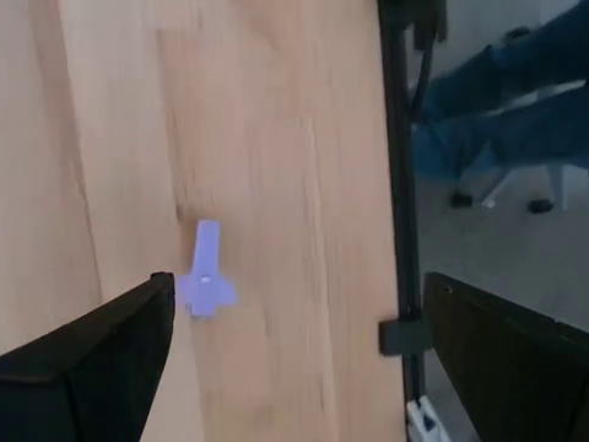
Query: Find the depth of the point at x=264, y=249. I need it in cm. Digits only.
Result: 25.0
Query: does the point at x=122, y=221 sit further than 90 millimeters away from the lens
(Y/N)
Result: Y
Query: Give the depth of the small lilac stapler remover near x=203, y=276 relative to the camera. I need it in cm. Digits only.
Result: 20.6
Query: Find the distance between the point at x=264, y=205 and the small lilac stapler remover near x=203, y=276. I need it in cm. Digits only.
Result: 6.4
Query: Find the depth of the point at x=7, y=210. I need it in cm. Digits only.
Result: 18.9
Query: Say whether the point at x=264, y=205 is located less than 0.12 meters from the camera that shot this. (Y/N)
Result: N
